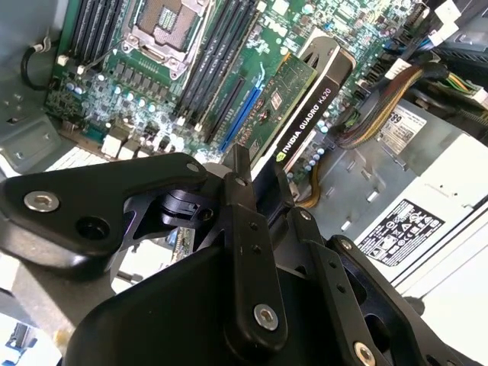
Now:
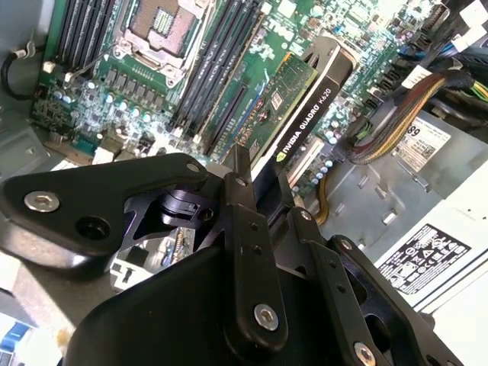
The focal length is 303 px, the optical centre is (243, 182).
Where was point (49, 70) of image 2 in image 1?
[63, 63]
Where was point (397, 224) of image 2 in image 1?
[379, 201]
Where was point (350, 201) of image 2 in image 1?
[339, 185]
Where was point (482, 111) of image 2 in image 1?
[459, 101]
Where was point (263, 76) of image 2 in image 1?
[259, 69]
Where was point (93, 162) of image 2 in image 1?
[102, 150]
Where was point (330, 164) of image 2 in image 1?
[322, 151]
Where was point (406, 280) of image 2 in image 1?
[388, 252]
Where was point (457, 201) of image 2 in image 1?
[430, 178]
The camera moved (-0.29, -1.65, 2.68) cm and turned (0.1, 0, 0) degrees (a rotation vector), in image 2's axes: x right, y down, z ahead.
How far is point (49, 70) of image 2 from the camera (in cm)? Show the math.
Match in image 1: (63, 63)
Lens distortion: small
Without the rotation = (63, 63) rotated by (-0.1, 0, 0) degrees = (63, 64)
Parallax in x = 63 - 49 = 14 px
Pixels from centre = 63 - 243 = -180 px
Depth = (focal length · move right - pixels from centre · move ahead) / parallax = (303 · (-0.29) - (-180) · 2.68) / 14 = (-87.87 - (-482.4)) / 14 = 394.53 / 14 = 28.2 cm
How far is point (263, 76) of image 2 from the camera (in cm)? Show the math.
Match in image 1: (259, 69)
Lens distortion: small
Without the rotation = (259, 69) rotated by (-0.1, 0, 0) degrees = (259, 70)
Parallax in y = 70 - 76 = -6 px, too small to triangulate
Depth ≈ 30.8 cm
